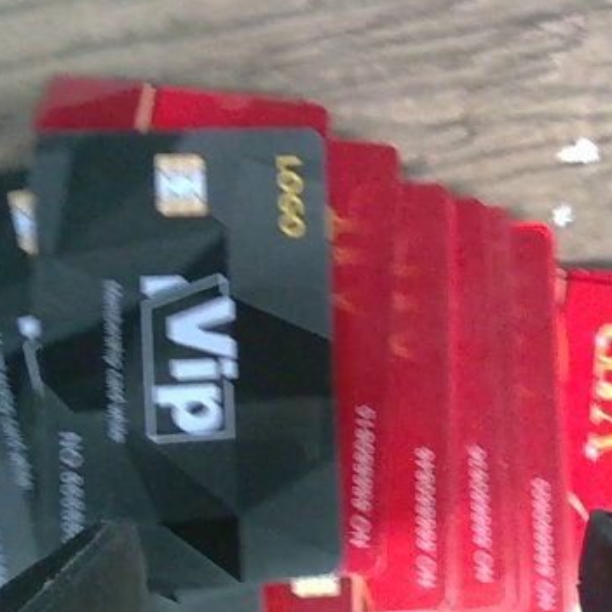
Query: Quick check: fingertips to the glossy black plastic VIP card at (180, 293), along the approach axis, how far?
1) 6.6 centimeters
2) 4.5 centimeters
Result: 2
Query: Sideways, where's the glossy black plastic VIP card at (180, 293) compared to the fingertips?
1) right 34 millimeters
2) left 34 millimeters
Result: 2
